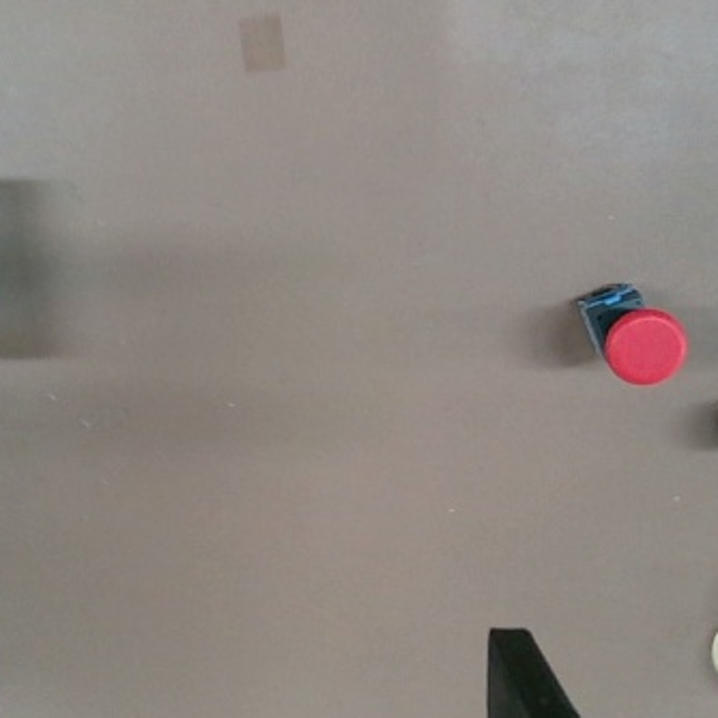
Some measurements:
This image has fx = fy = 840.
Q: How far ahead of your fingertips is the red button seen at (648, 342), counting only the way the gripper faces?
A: 0.247 meters
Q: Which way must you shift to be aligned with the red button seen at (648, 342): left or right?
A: right
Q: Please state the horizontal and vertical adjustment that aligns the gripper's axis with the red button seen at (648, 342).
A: right 0.181 meters, up 0.037 meters
